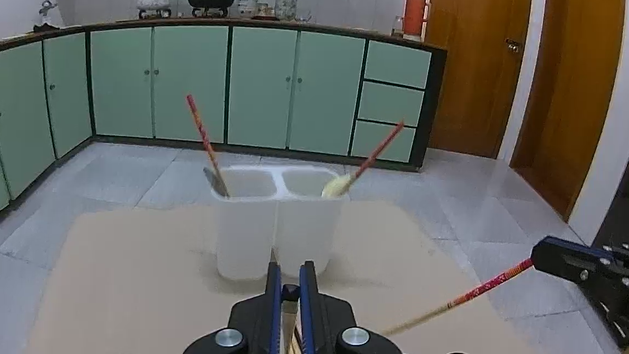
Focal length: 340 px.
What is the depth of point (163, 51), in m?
1.717
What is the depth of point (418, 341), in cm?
33.2
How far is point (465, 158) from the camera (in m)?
2.364
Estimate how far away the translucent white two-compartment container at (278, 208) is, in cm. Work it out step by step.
Real size ≈ 13.6 cm
Edge pixels: (216, 223), (338, 218)
Size in the image = √((338 - 216)² + (223 - 218)²) = 122 px
Depth = focal length · real size / size in the image = 340 · 13.6 / 122 = 37.9 cm
